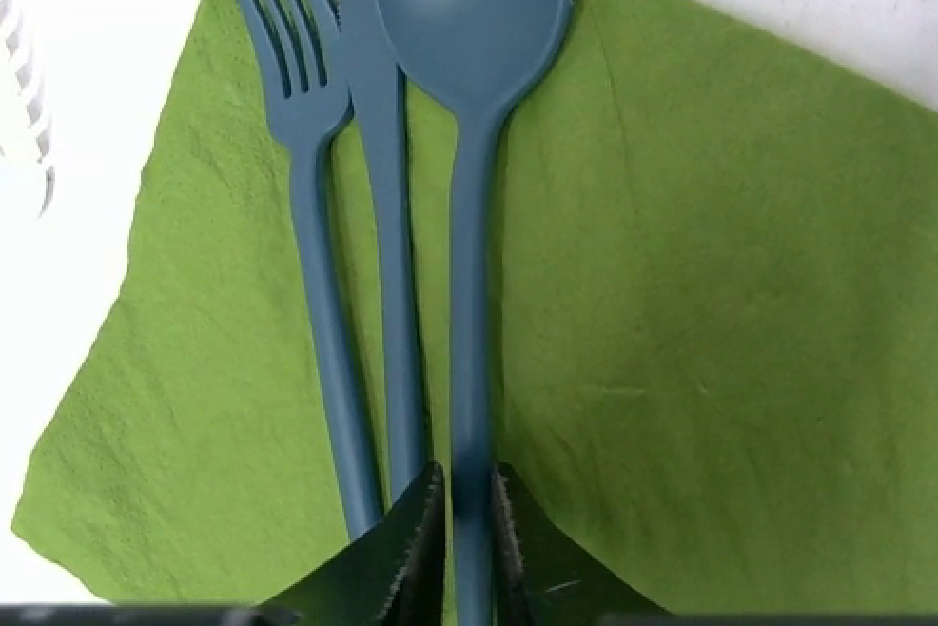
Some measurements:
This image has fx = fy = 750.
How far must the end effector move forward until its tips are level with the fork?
78 mm
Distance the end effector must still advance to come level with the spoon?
61 mm
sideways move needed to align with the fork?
left by 36 mm
